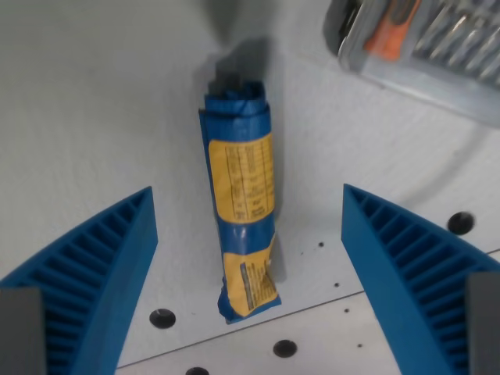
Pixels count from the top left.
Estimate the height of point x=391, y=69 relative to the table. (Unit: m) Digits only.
0.018

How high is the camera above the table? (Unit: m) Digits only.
0.256

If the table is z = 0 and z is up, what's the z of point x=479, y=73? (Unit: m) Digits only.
0.016

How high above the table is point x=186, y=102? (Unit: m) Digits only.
0.000

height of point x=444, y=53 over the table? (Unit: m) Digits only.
0.017

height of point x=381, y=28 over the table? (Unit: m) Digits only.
0.017

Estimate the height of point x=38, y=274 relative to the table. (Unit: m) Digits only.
0.171

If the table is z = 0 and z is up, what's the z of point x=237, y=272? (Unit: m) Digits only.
0.031

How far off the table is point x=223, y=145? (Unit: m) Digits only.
0.029

